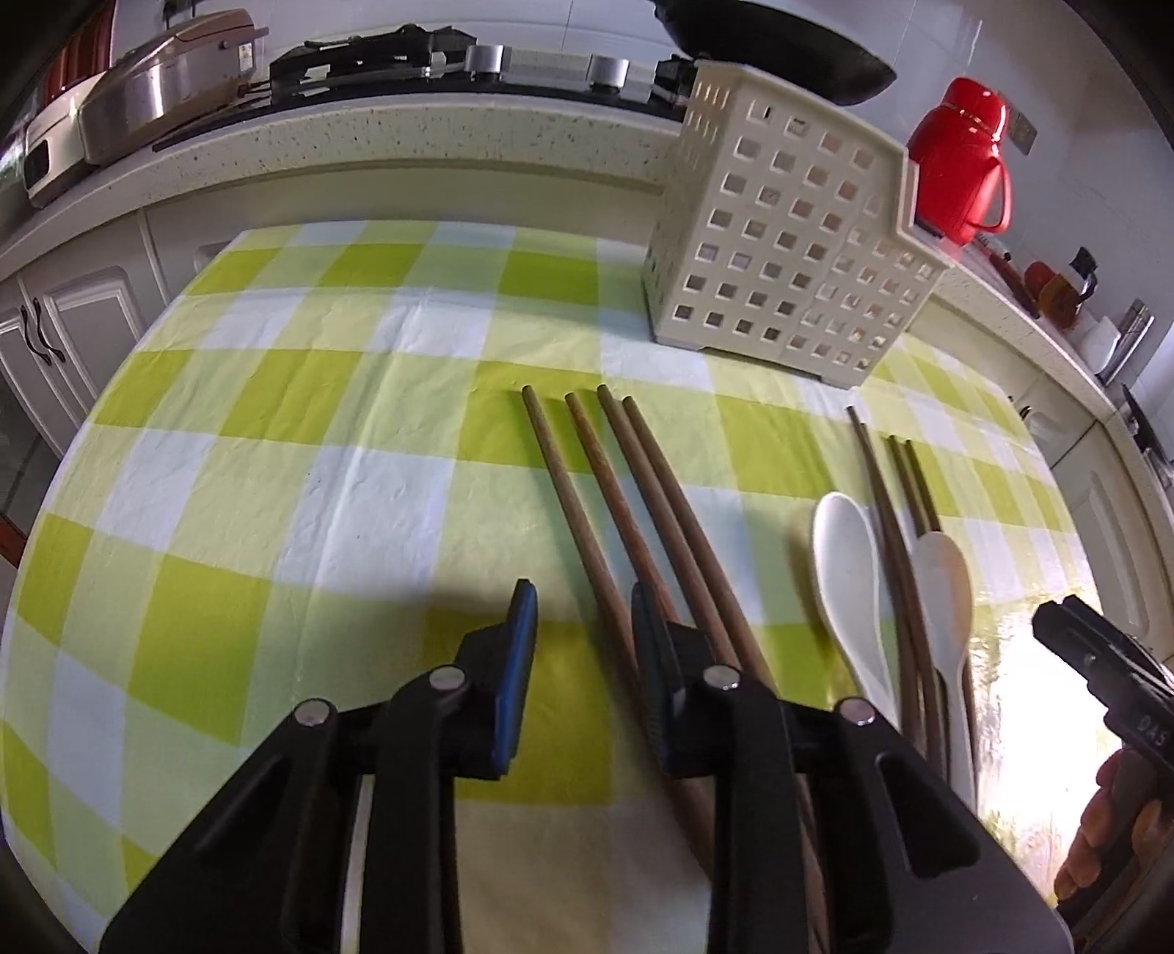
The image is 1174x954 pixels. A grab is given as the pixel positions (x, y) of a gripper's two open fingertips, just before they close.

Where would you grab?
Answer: [[781, 612], [884, 606]]

